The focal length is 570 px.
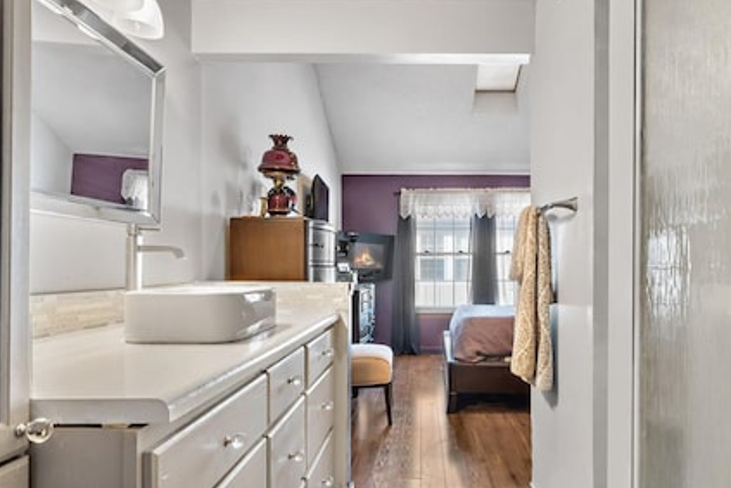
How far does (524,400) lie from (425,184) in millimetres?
3867

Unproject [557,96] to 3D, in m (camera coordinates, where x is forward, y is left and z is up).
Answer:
(2.19, -0.75, 0.57)

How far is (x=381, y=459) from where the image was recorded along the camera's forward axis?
321 centimetres

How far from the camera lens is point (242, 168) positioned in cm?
364

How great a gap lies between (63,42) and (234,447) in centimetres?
127

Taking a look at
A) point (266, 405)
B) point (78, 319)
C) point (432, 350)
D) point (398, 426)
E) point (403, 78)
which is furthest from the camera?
point (432, 350)

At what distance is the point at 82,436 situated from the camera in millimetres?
845

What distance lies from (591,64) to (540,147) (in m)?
0.82

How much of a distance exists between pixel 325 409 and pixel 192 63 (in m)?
1.69

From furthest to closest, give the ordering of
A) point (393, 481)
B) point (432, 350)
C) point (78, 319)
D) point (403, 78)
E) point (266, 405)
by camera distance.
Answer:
point (432, 350)
point (403, 78)
point (393, 481)
point (78, 319)
point (266, 405)

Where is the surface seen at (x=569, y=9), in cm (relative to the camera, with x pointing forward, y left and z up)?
(200, -72, 82)

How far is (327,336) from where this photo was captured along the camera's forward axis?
7.81 ft

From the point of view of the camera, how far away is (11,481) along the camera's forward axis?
2.57ft

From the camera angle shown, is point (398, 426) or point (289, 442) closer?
point (289, 442)

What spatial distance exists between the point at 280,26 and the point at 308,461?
190 centimetres

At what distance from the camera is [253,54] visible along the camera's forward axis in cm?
277

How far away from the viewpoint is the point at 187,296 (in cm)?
148

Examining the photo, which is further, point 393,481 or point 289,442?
point 393,481

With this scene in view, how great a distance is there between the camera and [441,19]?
8.66 feet

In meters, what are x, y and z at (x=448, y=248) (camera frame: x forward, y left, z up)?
(7.55, -1.11, -0.06)

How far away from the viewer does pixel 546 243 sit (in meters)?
2.29

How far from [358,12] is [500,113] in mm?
4056

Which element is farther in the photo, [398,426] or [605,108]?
[398,426]
